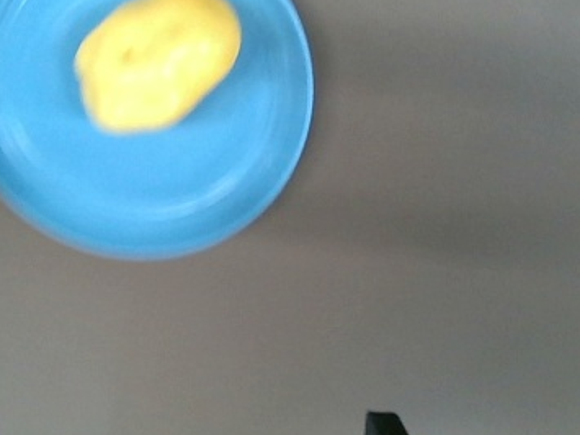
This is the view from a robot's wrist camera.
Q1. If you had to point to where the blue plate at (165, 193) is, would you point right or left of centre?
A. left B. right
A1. A. left

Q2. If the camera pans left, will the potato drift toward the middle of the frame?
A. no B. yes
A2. B. yes

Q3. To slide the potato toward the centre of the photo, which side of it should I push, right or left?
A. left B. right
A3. A. left

